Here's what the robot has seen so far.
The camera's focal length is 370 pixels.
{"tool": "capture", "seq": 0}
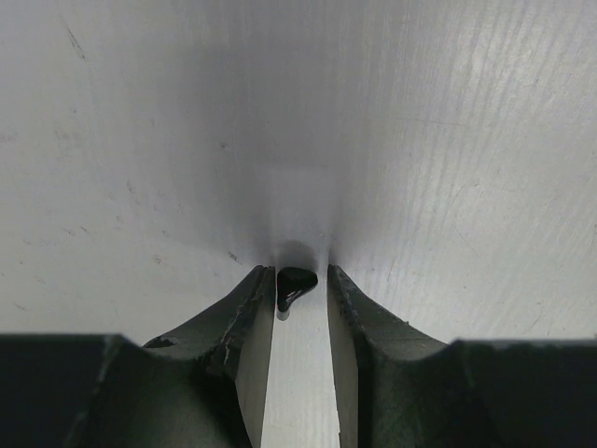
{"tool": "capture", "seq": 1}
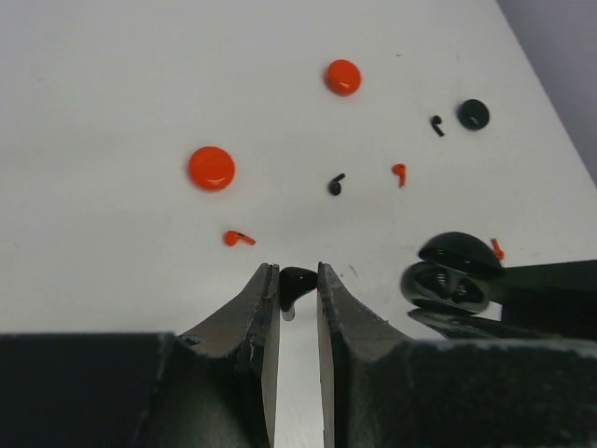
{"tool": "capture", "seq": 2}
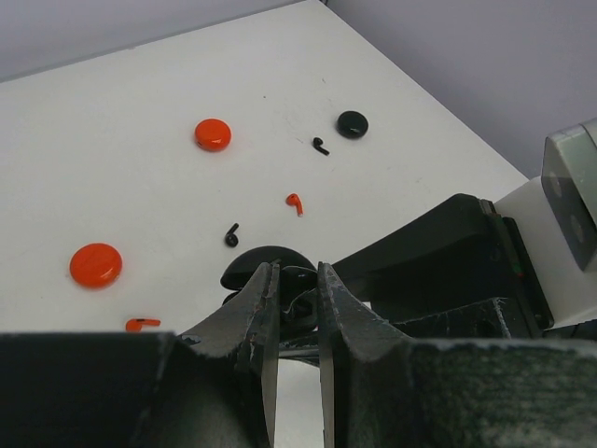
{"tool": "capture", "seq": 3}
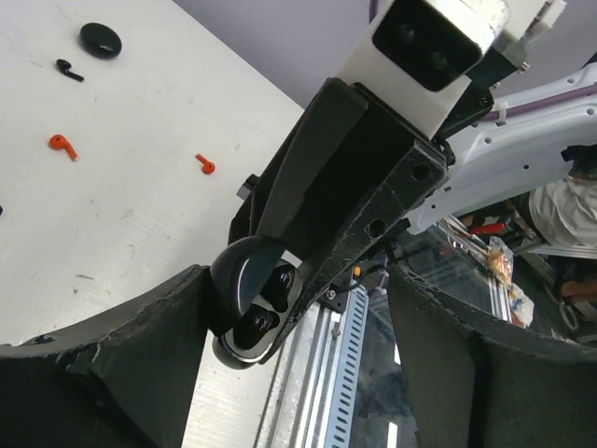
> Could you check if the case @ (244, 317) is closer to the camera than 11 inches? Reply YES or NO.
YES
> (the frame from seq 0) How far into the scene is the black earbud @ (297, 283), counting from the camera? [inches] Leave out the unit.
5.8
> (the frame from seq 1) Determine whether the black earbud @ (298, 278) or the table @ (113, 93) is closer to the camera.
black earbud
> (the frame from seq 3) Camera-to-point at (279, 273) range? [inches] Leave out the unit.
6.0
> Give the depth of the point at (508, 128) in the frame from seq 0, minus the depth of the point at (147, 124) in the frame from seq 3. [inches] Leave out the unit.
-14.5
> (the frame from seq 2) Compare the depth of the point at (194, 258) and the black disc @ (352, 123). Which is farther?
black disc @ (352, 123)
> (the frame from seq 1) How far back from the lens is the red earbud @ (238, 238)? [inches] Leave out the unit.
15.1
